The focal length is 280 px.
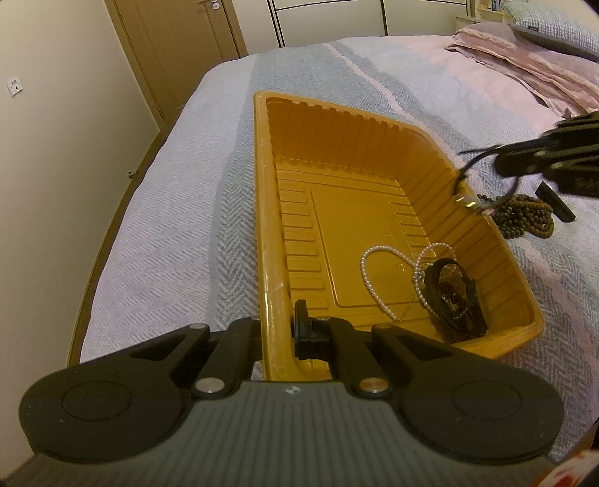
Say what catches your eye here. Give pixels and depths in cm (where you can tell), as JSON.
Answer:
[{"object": "white pearl necklace", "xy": [378, 296]}, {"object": "orange plastic tray", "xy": [269, 210], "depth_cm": 16.0}, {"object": "black bracelet", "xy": [454, 299]}]

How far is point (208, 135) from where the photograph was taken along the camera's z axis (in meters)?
0.537

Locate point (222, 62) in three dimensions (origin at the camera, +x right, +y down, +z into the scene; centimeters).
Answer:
(-53.0, -135.7, 182.0)

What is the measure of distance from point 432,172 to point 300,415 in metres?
0.300

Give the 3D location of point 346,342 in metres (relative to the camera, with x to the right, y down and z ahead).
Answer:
(0.017, 0.033, 0.083)

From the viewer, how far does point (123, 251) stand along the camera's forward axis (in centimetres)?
31.7

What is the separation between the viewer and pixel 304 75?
2.339 feet

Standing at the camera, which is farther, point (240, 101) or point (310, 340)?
point (240, 101)

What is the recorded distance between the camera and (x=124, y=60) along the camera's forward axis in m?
1.536

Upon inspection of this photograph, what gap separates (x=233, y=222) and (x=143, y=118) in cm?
212.2

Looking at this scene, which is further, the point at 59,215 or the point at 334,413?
the point at 59,215

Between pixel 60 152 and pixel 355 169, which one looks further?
pixel 60 152

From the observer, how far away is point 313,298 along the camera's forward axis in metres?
0.202

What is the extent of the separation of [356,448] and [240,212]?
29.3 centimetres

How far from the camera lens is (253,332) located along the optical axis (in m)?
0.097

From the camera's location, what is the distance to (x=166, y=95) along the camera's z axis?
1916 millimetres

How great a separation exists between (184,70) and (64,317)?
6.244 ft

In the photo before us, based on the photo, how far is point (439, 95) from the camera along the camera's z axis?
19.84 inches
